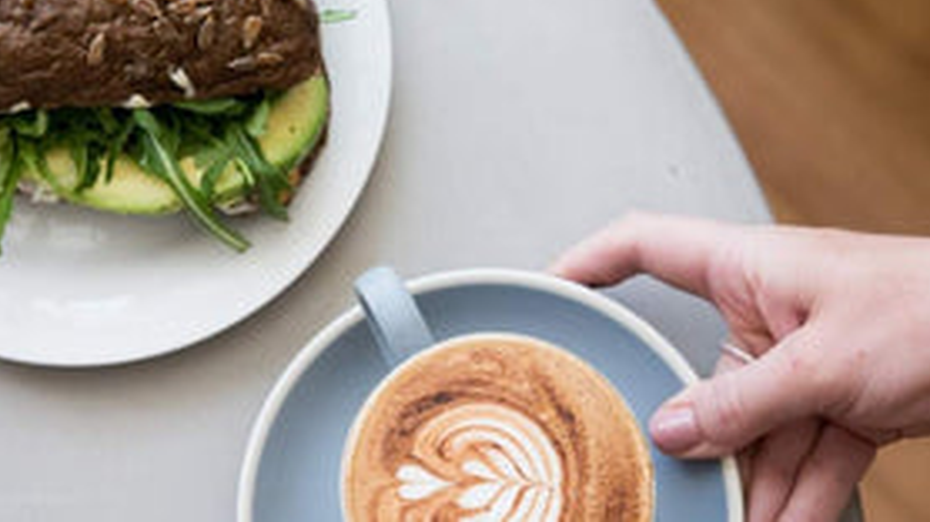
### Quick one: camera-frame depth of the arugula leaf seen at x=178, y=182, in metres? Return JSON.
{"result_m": 0.576}

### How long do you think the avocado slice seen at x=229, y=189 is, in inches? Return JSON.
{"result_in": 3.2}

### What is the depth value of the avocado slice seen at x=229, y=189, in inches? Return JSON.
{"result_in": 22.7}

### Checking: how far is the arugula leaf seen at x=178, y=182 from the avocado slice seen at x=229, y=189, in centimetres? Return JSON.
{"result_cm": 1.5}

